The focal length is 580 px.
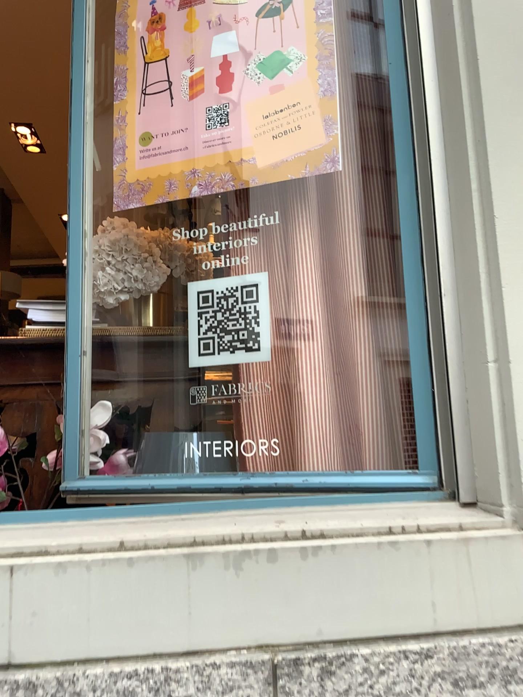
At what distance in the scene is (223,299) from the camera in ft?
4.49

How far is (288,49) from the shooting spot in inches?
55.5

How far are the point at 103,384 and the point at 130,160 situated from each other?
63cm

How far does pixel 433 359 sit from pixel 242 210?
66 centimetres

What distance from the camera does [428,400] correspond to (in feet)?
3.69

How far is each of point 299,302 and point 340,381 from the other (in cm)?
22

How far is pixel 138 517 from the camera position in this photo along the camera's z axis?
93cm

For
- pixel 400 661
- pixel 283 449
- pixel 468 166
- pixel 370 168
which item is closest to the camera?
pixel 400 661

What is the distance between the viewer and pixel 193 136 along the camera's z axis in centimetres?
146

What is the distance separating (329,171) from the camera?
145cm

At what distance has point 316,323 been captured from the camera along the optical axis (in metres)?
1.39

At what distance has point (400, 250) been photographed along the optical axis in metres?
1.20

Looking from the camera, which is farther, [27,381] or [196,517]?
[27,381]

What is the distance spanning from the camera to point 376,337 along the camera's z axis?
4.73ft

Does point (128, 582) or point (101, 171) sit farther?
point (101, 171)

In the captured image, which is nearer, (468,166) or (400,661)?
(400,661)

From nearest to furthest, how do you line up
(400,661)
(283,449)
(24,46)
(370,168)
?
(400,661)
(283,449)
(370,168)
(24,46)

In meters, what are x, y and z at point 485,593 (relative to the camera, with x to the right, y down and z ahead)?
(0.35, 0.39, 0.90)

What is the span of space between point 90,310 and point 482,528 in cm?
118

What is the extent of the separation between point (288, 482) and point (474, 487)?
1.14 feet

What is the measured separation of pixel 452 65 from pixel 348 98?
1.58 feet

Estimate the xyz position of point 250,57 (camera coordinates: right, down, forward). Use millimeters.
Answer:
(-24, -702, 1439)

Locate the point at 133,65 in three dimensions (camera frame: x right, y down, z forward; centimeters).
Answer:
(-34, -73, 155)
